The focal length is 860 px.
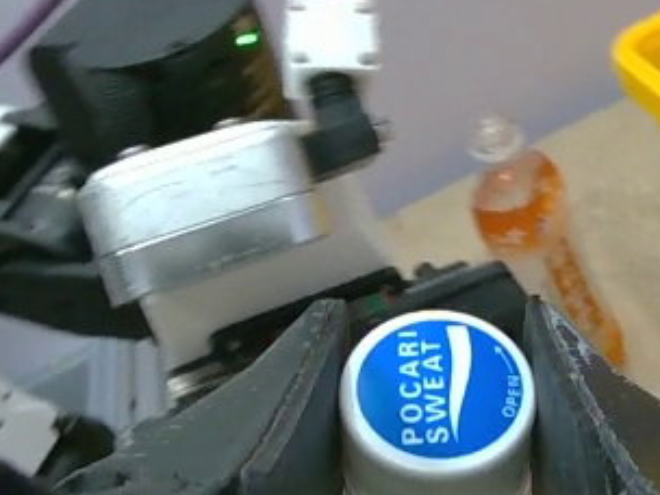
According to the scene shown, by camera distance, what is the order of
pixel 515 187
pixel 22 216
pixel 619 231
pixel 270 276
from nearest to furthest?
pixel 270 276, pixel 22 216, pixel 515 187, pixel 619 231

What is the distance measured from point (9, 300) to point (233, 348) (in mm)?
147

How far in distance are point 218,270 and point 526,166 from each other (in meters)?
0.366

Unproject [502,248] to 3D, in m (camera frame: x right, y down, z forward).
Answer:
(0.104, 0.001, 0.507)

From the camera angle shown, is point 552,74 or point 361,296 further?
point 552,74

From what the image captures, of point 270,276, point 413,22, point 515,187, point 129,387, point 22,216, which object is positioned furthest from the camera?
point 129,387

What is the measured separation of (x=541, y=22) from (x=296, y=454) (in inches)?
30.15

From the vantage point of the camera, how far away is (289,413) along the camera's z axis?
9.5 centimetres

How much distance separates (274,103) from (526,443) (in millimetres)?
179

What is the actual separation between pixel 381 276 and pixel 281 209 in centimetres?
5.7

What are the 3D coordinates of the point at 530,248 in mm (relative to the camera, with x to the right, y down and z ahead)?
(120, 1, 501)

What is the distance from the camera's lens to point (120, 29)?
0.789 ft

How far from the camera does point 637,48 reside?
0.448m

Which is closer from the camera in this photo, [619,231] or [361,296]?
[361,296]

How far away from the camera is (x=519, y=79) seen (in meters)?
0.814

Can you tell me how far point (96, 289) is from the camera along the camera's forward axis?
293 mm

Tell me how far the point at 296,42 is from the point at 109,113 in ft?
0.266

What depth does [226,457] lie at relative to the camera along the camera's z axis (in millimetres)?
83

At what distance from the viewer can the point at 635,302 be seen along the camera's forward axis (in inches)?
24.74

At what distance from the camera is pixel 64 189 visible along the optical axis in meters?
0.305

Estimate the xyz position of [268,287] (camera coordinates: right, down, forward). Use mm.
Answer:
(-13, 9, 195)

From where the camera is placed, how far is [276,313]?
0.663ft
